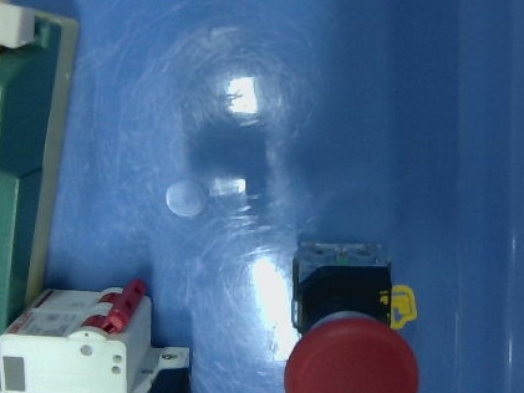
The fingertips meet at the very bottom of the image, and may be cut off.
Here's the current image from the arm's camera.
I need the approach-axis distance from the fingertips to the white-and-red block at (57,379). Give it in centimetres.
Estimated 2.9cm.

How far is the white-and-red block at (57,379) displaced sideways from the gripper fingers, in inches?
Best guess: 3.9in left.

